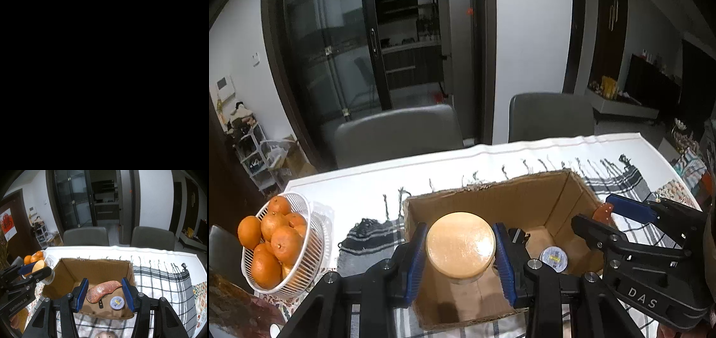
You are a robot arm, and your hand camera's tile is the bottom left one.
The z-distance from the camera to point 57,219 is 124.8 centimeters.
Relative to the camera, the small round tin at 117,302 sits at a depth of 23.9 centimeters.
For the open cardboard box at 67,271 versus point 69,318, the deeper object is the open cardboard box at 67,271.
